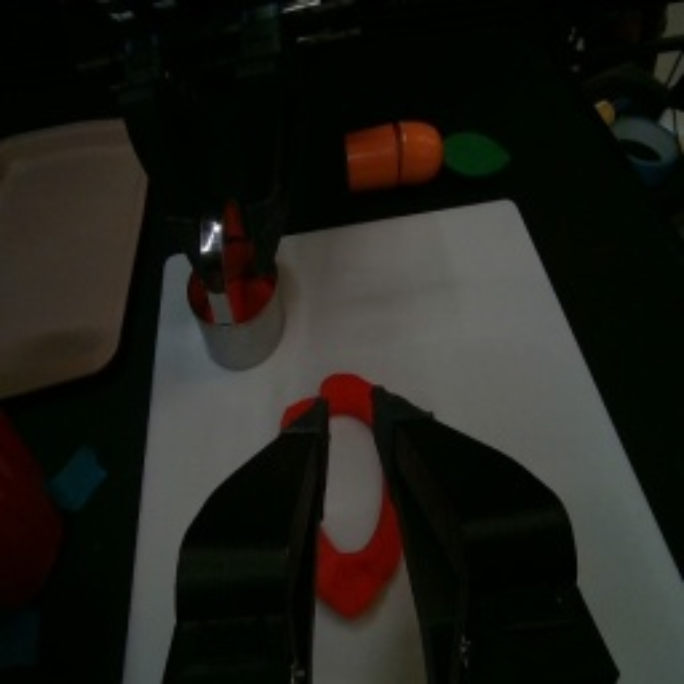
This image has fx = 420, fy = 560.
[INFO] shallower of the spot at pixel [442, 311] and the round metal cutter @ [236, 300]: round metal cutter @ [236, 300]
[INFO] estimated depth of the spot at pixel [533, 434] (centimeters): 21.6
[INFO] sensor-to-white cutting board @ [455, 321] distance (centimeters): 25.1
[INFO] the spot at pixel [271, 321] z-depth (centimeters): 23.6
